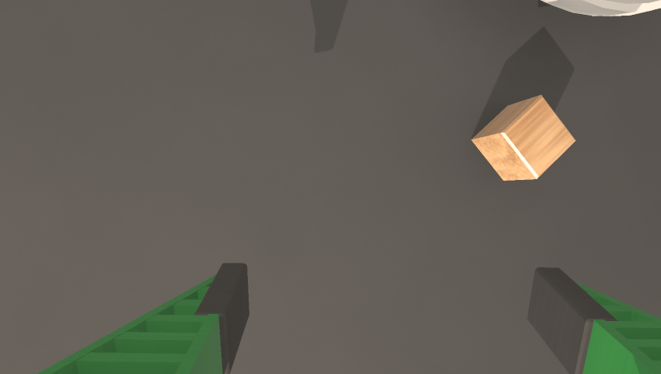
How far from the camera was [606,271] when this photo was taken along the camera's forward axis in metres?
0.206

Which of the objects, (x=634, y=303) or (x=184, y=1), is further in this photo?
(x=634, y=303)

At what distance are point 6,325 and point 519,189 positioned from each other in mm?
217

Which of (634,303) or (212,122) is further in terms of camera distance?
(634,303)

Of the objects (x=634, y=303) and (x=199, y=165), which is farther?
(x=634, y=303)

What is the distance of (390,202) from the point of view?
0.608 ft

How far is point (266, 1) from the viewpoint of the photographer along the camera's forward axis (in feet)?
0.577

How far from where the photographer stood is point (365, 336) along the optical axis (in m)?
0.183

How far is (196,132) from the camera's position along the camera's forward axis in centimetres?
17.0

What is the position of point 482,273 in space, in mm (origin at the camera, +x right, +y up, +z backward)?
(69, -40, -193)

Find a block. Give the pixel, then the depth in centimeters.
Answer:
(524, 139), 17.1 centimeters

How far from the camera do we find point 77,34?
16.2cm

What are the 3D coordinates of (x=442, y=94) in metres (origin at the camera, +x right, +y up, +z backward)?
(0.050, 0.042, -0.191)

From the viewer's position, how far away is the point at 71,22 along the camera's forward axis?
0.162m

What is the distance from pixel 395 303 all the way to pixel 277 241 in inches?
2.30

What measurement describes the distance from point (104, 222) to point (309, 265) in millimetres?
82

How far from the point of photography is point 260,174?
17.5 centimetres

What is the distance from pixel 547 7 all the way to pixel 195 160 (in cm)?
17.7
